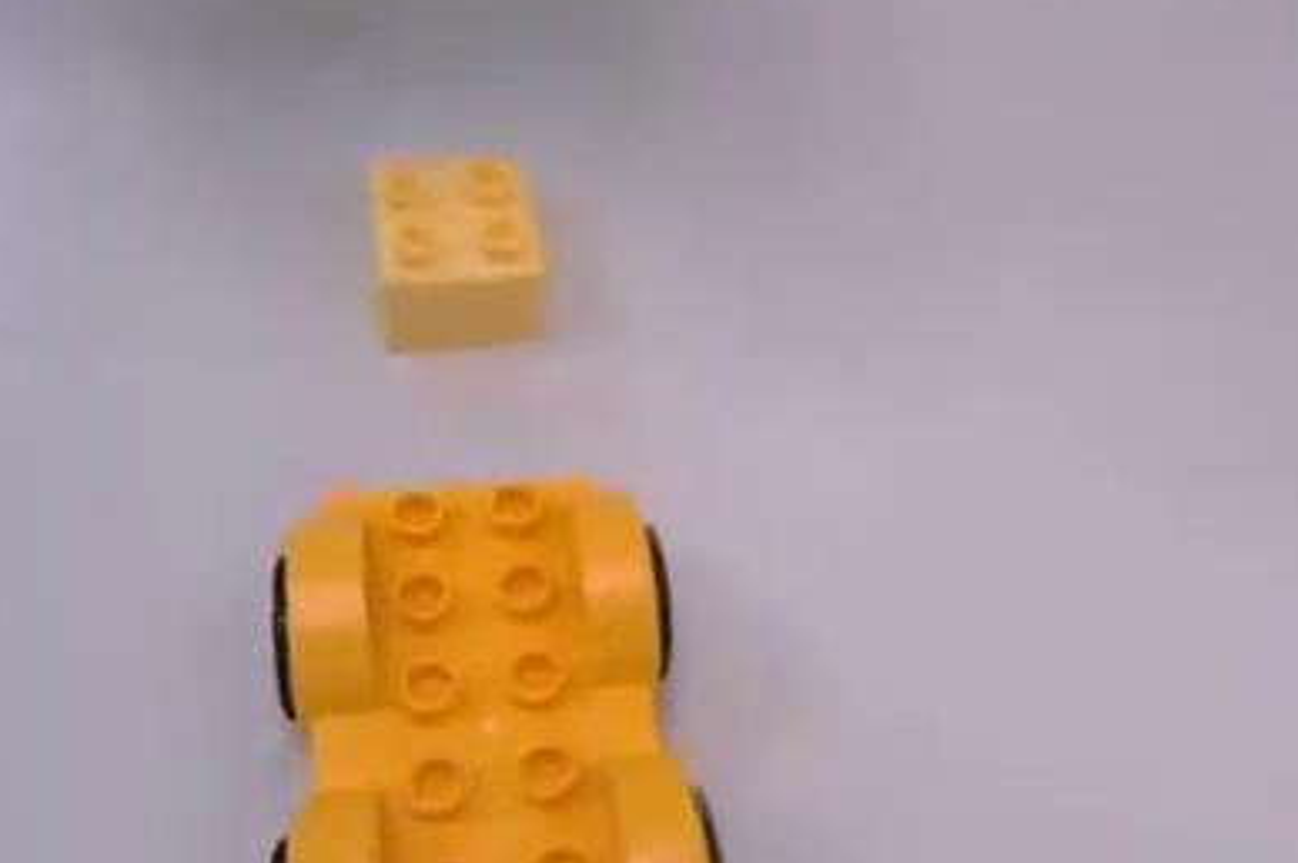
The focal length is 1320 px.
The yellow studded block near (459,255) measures 32 mm across.
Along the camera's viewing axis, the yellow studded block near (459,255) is 255 mm out.
